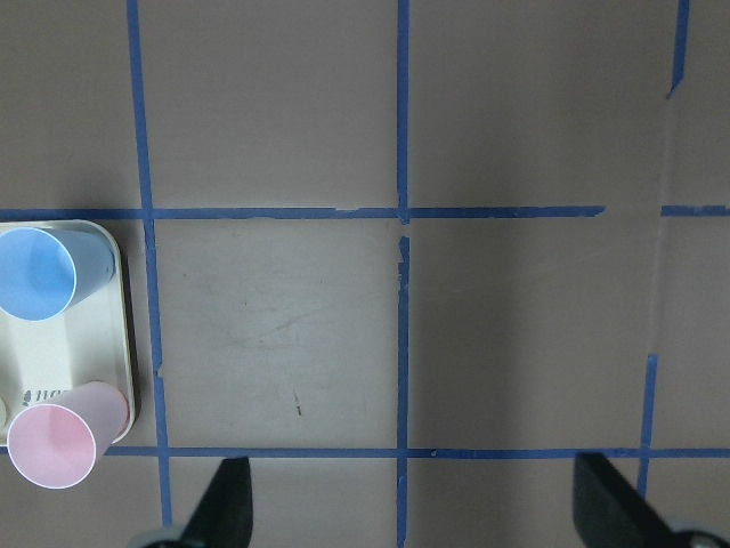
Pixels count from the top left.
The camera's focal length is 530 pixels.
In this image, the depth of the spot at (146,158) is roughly forty-nine centimetres.
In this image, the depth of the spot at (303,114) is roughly forty-eight centimetres.
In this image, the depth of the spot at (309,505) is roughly fifty-four centimetres.
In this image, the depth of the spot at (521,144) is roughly forty-eight centimetres.
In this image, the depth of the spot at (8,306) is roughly forty-three centimetres.
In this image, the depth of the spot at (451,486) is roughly fifty-four centimetres.
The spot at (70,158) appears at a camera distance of forty-nine centimetres.
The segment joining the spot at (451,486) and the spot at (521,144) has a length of thirty-four centimetres.
